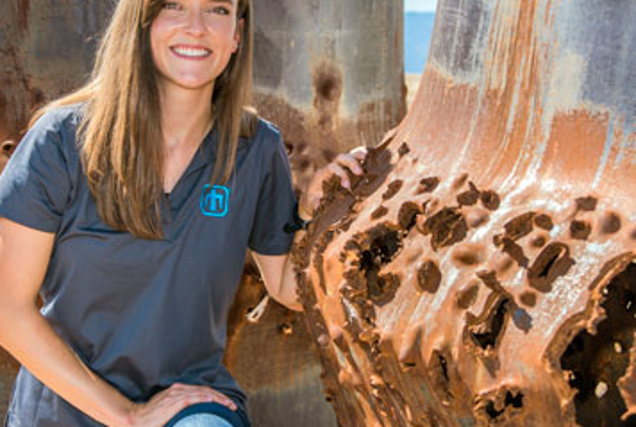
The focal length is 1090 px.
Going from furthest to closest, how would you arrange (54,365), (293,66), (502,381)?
(293,66)
(54,365)
(502,381)

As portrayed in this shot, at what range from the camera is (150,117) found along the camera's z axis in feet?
7.29

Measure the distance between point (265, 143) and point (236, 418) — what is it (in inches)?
23.8

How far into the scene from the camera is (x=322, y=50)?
10.9 feet

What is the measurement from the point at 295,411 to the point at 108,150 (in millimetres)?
1555

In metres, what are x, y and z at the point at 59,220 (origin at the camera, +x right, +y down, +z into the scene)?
(-0.52, 0.01, 2.18)

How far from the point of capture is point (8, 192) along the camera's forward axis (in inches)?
83.4

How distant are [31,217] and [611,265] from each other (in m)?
1.11

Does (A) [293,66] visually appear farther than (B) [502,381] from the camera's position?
Yes

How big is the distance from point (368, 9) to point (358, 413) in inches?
63.6

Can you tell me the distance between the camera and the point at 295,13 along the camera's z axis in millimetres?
3277

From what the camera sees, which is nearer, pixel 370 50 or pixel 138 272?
pixel 138 272

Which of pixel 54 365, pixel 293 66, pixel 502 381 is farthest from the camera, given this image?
pixel 293 66

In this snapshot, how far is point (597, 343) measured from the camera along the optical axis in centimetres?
181

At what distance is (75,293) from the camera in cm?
220

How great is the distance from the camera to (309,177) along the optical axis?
3.27 m

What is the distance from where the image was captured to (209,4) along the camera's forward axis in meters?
2.25

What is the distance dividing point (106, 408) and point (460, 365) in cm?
75

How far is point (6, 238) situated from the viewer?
2.14 meters

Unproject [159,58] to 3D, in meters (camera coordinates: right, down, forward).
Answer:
(-0.32, -0.32, 2.23)

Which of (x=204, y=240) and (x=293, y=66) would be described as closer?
(x=204, y=240)

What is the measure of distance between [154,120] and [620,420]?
1.08 m

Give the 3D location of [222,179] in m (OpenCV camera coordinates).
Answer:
(-0.20, -0.07, 2.25)
